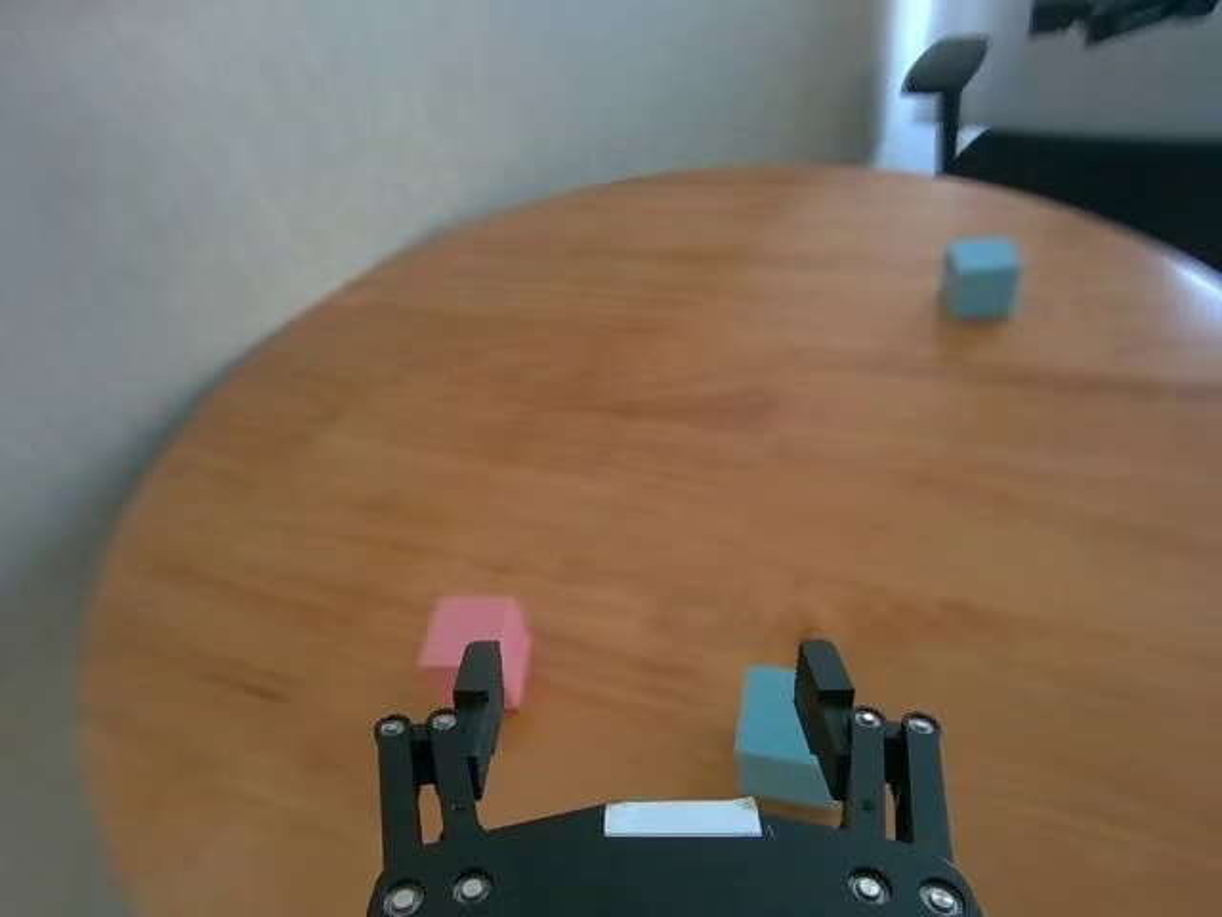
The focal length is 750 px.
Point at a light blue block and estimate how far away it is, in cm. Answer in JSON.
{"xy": [982, 272], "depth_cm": 38.2}
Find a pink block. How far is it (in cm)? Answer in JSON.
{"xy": [464, 619], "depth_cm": 27.5}
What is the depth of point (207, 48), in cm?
43.4
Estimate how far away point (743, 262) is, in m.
0.483
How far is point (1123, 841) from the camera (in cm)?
21.5
